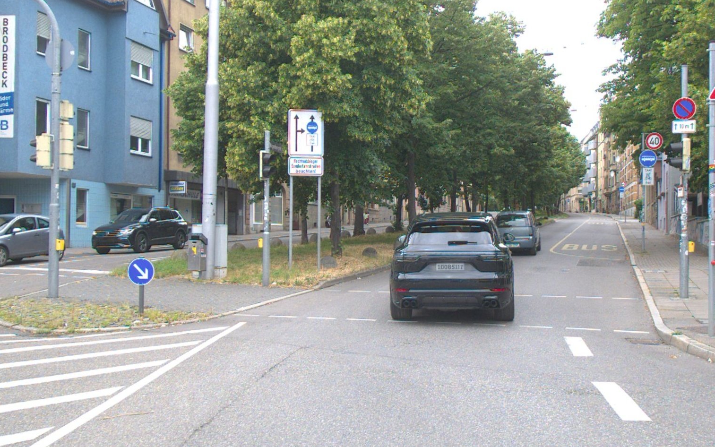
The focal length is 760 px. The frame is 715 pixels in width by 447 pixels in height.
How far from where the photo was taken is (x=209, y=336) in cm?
1051

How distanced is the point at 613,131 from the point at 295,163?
17.0 metres

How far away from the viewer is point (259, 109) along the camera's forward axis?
64.7ft

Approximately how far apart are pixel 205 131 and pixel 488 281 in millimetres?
12924

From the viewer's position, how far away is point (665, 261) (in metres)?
23.7

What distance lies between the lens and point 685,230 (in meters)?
35.0

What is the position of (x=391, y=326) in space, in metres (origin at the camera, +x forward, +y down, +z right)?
(11.43, 1.48, 0.51)

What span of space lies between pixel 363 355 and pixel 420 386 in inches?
74.8

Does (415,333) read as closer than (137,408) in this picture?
No

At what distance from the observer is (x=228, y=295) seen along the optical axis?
15804 millimetres

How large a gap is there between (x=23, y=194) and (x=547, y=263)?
22107 millimetres

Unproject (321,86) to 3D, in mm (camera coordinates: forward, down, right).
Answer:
(18909, -3230, -883)

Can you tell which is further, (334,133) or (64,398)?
(334,133)

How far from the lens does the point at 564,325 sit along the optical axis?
11.5 m

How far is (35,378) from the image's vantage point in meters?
7.75

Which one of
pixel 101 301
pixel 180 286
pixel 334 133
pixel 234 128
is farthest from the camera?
pixel 334 133

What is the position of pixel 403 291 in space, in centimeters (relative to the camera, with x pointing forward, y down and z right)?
(1127, 96, 68)

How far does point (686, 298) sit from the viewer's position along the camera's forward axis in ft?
46.7

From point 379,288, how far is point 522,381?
9.68 m

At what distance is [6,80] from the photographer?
29.9m

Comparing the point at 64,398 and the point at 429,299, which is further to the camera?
the point at 429,299

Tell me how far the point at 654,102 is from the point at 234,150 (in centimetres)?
1600

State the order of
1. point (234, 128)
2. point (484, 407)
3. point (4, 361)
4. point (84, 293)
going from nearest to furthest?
point (484, 407)
point (4, 361)
point (84, 293)
point (234, 128)
